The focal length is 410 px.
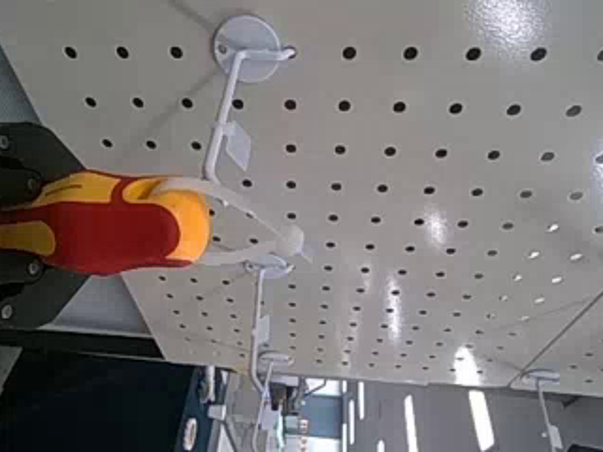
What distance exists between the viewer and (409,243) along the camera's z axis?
301 millimetres

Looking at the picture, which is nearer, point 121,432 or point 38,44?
point 38,44

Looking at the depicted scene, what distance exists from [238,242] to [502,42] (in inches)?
8.07

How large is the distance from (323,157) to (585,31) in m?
0.13

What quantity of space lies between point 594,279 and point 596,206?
85 mm

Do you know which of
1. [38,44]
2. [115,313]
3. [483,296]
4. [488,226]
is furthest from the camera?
[115,313]

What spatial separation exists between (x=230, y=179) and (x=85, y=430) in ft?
5.05

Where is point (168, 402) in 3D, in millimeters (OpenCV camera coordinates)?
(-499, 662, 1484)

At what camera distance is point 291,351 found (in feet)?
1.45

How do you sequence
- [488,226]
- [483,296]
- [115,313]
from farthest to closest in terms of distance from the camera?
[115,313] > [483,296] > [488,226]

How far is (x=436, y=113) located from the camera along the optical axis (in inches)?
8.76

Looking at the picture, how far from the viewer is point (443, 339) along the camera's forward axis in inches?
15.90

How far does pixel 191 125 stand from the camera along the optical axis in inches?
9.21

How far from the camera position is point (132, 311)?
0.46 meters

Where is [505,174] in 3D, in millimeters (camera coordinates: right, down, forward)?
(119, -30, 250)

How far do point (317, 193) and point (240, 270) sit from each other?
109 mm

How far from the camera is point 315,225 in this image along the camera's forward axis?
0.29 metres

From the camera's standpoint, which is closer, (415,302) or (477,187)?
(477,187)

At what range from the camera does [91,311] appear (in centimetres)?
47.0

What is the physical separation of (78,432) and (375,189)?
1.59m

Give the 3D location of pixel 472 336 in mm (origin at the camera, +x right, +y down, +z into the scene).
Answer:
(158, 104, 394)

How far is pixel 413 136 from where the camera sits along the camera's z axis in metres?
0.23

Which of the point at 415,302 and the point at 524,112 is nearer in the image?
the point at 524,112
